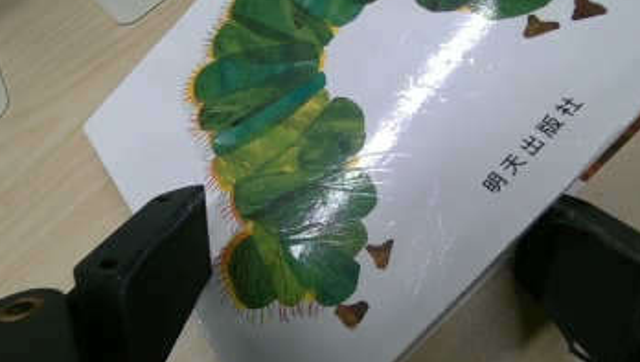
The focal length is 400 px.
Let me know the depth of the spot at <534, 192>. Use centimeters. 7.4
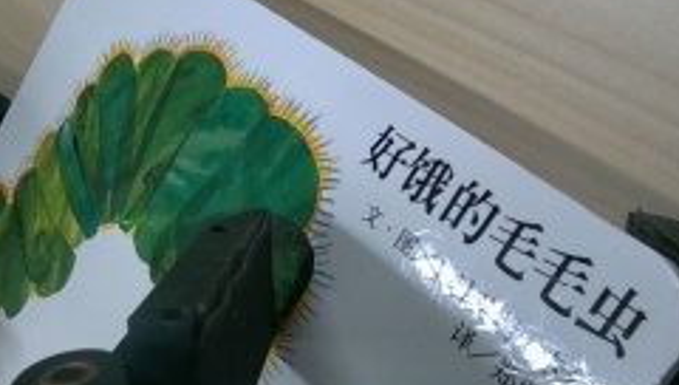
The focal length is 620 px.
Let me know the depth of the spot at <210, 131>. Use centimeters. 13.1
